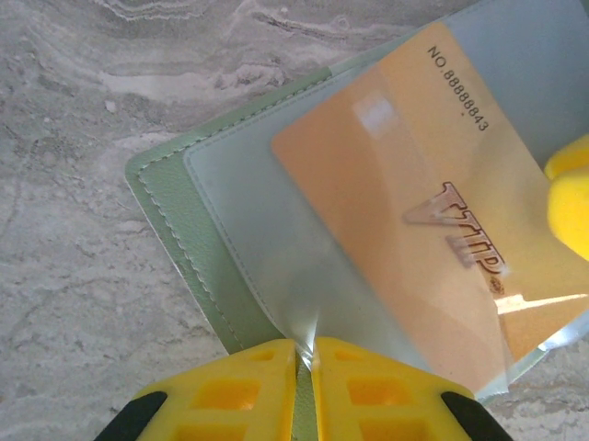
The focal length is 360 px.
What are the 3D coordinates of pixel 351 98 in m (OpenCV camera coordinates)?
(0.014, -0.033, 0.097)

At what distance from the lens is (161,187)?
0.294 ft

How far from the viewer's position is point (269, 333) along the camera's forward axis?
0.092 m

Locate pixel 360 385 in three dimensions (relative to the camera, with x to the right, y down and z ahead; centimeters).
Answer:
(1.2, 3.2, 6.9)

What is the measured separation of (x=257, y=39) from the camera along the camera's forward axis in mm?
98

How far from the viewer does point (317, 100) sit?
0.097 metres

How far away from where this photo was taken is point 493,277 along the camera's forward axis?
0.312 feet

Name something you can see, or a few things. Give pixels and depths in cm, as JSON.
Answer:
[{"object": "card holder", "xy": [170, 197], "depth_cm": 9.0}]

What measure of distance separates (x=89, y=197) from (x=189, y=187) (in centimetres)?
2.4

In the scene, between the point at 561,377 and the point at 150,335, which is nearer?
the point at 150,335

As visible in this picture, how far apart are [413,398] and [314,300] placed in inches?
1.47

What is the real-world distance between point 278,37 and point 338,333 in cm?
8.2

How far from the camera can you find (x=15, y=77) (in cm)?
8.6

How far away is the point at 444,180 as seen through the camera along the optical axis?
3.73 inches

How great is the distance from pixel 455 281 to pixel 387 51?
0.068 metres

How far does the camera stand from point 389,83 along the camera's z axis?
9.8 centimetres

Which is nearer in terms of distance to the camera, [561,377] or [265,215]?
[265,215]
